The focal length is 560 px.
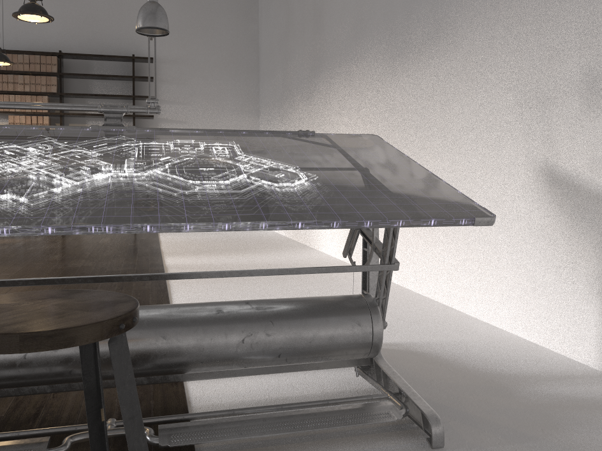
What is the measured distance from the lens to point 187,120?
8.36 m

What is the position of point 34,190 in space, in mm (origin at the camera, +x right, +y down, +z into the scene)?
(-685, -89, 1438)

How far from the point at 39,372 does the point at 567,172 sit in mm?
2043

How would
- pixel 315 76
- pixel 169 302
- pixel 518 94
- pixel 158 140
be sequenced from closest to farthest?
pixel 158 140 < pixel 518 94 < pixel 169 302 < pixel 315 76

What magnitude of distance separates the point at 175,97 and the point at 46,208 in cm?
729

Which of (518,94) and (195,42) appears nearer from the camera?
(518,94)

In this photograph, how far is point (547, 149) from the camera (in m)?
2.42

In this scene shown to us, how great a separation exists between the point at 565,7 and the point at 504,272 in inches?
48.0

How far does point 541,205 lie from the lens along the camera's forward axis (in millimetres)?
2471

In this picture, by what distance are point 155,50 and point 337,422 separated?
1.57 m

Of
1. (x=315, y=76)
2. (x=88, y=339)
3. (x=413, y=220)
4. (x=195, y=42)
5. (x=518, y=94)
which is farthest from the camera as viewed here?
(x=195, y=42)

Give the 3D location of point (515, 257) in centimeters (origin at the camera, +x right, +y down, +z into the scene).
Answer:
(100, 15, 266)

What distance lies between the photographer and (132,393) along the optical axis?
898mm

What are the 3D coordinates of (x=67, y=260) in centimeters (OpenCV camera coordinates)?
(-205, 31, 494)

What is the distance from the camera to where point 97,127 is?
2.07 meters

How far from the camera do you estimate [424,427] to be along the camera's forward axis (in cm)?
165

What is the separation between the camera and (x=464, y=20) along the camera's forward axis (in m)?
3.01

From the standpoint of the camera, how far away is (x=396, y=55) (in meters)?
3.83

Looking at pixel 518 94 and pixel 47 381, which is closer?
pixel 47 381

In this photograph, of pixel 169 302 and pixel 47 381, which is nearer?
pixel 47 381

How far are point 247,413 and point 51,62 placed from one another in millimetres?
7294

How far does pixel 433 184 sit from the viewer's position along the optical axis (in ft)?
5.83

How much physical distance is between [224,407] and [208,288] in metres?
1.98
